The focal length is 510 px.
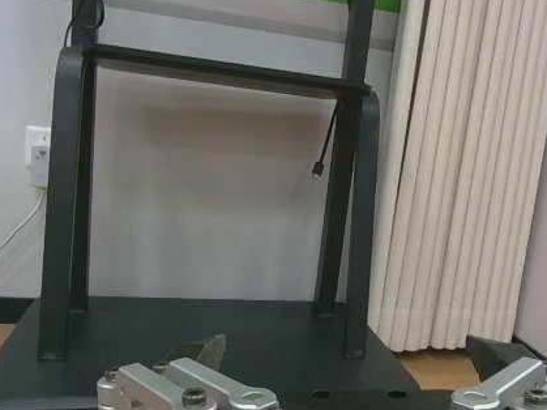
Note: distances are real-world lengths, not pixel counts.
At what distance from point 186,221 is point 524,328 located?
853 mm

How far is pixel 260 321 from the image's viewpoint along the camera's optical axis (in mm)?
1088

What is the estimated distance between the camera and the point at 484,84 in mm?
1081

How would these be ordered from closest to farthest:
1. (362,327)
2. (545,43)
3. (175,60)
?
1. (175,60)
2. (362,327)
3. (545,43)

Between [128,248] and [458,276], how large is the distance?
2.489 ft

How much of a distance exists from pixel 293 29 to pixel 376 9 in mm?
200

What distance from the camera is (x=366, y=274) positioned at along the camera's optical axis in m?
0.956

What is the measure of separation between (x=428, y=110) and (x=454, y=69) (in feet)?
0.334

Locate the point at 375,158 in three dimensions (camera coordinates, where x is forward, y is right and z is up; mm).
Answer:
(962, 195, 87)

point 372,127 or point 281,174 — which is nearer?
point 372,127

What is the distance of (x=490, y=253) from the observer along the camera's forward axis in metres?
1.149

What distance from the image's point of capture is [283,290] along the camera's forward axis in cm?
124.3

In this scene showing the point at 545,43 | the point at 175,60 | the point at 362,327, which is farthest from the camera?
the point at 545,43

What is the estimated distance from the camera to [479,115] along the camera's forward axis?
1091 mm

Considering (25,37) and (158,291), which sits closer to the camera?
(25,37)

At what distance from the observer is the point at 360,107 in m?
0.963

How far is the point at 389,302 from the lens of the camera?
1131mm

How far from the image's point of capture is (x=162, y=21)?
1114mm

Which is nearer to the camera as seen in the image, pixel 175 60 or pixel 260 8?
pixel 175 60

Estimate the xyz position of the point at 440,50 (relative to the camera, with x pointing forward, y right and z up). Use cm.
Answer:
(105.4, 35.0, 32.4)

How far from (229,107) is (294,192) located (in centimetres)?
24.3

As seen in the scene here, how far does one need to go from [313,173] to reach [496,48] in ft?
1.567

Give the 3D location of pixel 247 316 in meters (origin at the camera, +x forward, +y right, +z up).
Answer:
(1.104, -0.054, -0.242)
